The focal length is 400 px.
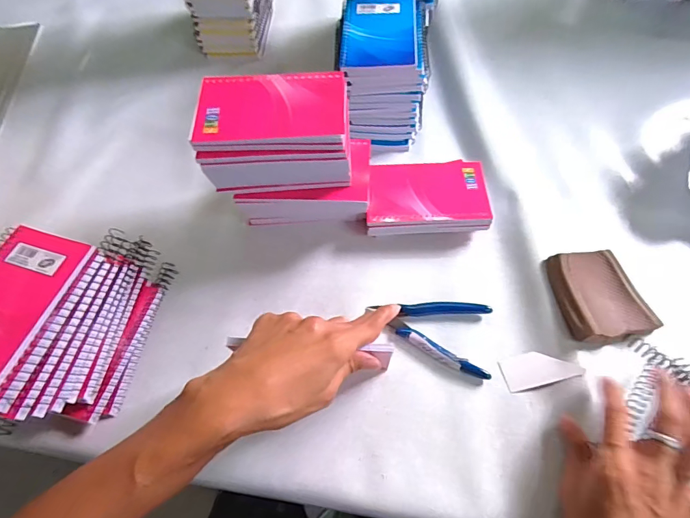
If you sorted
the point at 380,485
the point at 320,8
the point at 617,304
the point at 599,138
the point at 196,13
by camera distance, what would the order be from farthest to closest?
the point at 320,8
the point at 196,13
the point at 599,138
the point at 617,304
the point at 380,485

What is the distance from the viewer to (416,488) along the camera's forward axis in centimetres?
33.3

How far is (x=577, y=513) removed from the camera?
0.947 feet

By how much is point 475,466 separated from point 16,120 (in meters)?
0.734

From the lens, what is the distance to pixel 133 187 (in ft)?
1.720

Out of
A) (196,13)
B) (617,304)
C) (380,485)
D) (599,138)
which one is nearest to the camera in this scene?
(380,485)

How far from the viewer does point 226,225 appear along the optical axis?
473 mm

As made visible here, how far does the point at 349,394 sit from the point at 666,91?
2.007ft

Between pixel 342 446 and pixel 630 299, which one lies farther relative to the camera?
pixel 630 299

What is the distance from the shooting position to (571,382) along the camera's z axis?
14.27 inches

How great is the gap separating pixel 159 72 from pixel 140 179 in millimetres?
206

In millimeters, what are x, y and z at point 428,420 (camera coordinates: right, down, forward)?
(75, 144, 359)

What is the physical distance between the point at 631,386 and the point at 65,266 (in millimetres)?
489

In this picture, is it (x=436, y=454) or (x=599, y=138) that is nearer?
(x=436, y=454)

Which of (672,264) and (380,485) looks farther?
(672,264)

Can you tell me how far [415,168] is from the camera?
466 mm

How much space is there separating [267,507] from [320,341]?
37.1 cm

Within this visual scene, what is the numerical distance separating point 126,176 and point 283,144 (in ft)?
0.960

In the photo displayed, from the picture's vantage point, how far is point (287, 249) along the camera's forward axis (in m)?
0.458

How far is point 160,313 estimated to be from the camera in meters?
0.418

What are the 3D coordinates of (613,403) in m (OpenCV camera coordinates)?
(0.209, 0.113, 0.313)

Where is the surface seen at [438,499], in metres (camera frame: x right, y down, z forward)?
(0.076, 0.196, 0.328)

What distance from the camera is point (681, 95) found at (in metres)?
0.554
